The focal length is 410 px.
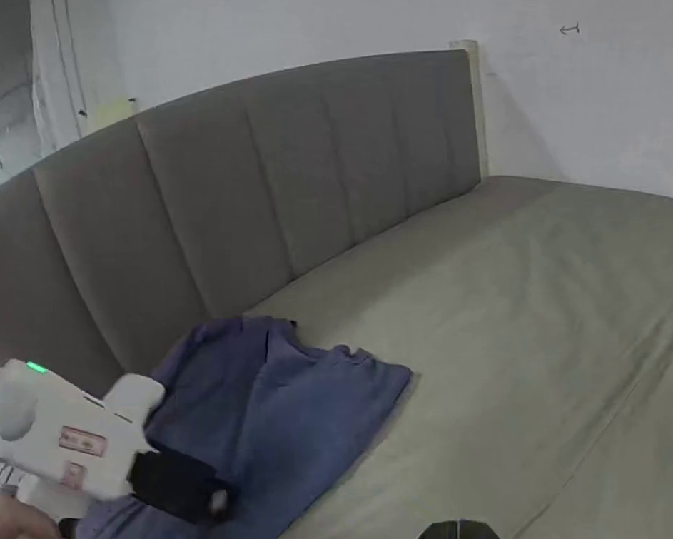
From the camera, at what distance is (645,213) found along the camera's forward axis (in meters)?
0.642

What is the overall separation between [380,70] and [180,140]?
16.50 inches

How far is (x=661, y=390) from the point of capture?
0.280 meters

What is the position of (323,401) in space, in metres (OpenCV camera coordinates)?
(-0.017, 0.135, 0.409)

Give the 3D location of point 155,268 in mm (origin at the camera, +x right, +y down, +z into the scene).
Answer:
(-263, -12, 565)

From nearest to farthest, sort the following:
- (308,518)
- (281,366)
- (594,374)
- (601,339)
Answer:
(308,518) → (594,374) → (601,339) → (281,366)

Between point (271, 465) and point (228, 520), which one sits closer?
point (228, 520)

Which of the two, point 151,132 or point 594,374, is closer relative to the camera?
point 594,374

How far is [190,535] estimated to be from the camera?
0.304 m

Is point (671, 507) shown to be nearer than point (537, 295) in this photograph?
Yes

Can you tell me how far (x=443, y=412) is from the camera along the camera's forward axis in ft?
1.155

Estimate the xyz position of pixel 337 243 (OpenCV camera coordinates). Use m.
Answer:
(0.002, -0.050, 0.774)

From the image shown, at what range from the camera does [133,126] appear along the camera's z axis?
0.517 meters

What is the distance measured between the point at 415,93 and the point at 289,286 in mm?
491

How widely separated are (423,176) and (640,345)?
2.085 feet

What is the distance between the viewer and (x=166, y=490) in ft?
0.893

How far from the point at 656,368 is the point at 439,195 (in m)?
0.693

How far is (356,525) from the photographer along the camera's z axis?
27.4 centimetres

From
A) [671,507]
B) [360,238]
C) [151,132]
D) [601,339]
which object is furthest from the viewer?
[360,238]

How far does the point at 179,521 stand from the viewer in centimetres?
32.1

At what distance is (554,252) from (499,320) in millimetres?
210

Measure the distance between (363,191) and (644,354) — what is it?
584 millimetres

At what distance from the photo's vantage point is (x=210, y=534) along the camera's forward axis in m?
0.301
